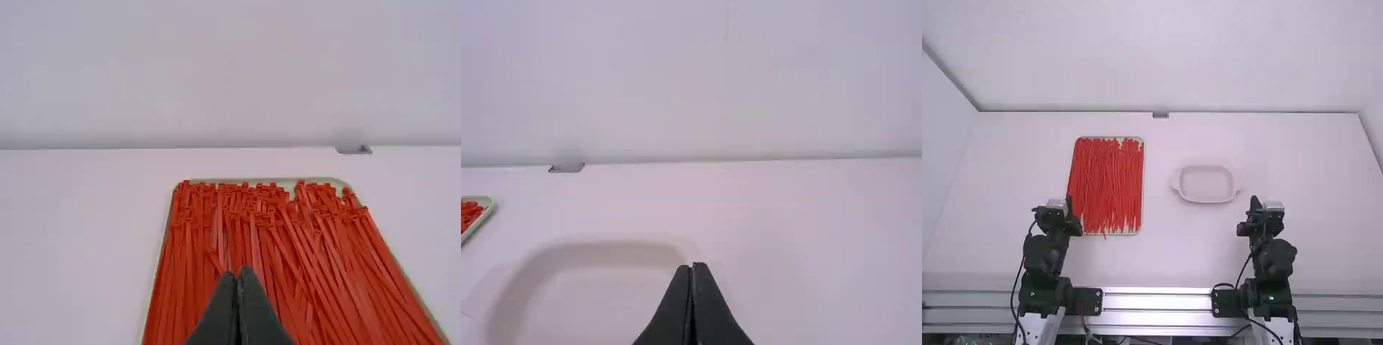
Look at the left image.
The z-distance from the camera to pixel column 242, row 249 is 32.9 centimetres.
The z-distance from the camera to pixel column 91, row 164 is 50.3 centimetres.
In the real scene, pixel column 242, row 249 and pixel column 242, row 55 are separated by 33.4 centimetres, point to point.
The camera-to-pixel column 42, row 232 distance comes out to 36.1 centimetres.
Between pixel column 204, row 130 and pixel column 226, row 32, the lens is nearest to pixel column 226, row 32.
